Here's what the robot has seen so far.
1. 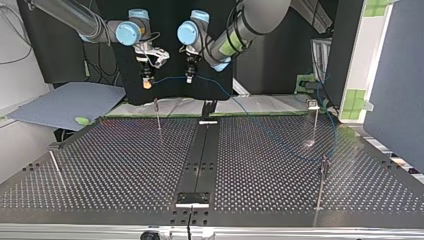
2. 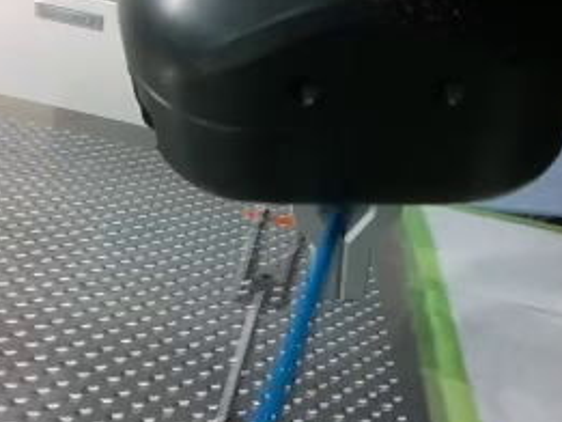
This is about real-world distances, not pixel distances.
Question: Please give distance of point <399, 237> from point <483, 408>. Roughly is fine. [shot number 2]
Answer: Around 25 centimeters

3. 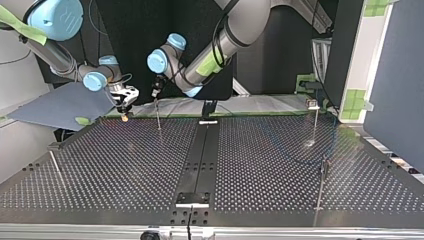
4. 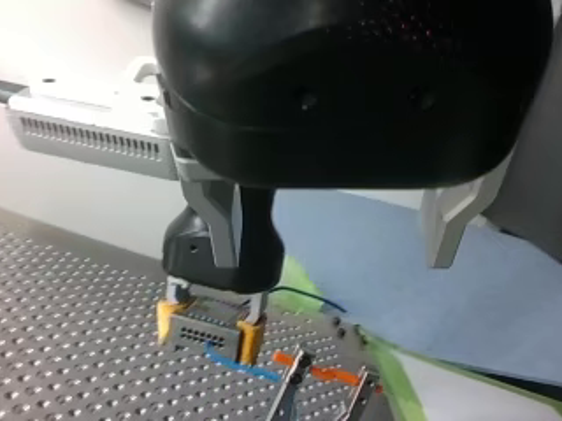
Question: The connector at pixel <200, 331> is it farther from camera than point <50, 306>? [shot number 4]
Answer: No

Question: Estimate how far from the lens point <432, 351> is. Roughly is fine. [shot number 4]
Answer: Around 71 centimeters

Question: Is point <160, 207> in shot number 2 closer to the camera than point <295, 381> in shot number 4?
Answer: No

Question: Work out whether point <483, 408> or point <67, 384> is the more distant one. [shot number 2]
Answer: Point <483, 408>

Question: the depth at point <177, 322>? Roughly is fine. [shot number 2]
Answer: Around 51 centimeters

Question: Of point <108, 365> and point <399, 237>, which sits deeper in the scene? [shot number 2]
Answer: Point <399, 237>

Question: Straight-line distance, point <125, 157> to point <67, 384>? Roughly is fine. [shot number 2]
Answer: Around 35 centimeters

